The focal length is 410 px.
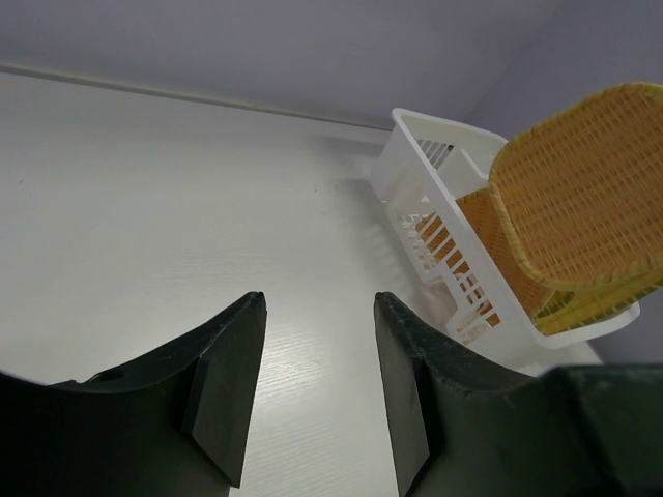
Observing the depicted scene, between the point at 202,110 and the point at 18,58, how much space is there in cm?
24.2

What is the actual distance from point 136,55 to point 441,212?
0.51 m

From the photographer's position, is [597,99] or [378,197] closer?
[597,99]

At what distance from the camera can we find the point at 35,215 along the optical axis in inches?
16.50

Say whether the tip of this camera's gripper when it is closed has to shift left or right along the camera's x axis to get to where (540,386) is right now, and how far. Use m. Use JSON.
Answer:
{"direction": "right", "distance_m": 0.025}

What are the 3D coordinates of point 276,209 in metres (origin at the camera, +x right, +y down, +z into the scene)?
(-0.085, -0.065, 0.591)

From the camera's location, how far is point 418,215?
26.79 inches

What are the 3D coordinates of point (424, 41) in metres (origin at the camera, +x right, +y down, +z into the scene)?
(0.173, -0.409, 0.773)

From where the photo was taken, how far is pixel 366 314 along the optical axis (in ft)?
1.80

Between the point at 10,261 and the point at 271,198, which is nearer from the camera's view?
the point at 10,261

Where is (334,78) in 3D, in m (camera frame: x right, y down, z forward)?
(-0.001, -0.335, 0.767)

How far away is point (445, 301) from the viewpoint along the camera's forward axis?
62.8 centimetres

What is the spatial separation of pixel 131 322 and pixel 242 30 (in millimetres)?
480

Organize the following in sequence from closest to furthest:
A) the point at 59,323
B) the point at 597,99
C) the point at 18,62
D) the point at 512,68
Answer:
the point at 59,323
the point at 597,99
the point at 18,62
the point at 512,68

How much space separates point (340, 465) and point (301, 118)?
603 millimetres

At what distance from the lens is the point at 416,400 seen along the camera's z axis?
77 mm

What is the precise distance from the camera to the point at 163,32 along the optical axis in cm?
58.8

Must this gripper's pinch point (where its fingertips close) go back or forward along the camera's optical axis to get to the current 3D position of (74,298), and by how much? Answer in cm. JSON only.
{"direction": "forward", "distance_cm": 23.7}

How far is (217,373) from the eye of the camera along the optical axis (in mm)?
90

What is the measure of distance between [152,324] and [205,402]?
0.36 metres

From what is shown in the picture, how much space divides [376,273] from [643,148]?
0.35 meters

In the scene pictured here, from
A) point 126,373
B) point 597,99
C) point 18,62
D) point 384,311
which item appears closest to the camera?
point 126,373

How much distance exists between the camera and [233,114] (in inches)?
26.99

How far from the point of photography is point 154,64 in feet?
2.04

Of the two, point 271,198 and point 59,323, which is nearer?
point 59,323

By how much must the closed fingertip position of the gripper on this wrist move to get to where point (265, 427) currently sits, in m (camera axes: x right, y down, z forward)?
(-0.062, 0.154, 0.248)

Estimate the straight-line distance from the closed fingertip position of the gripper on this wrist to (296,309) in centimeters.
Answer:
35.7
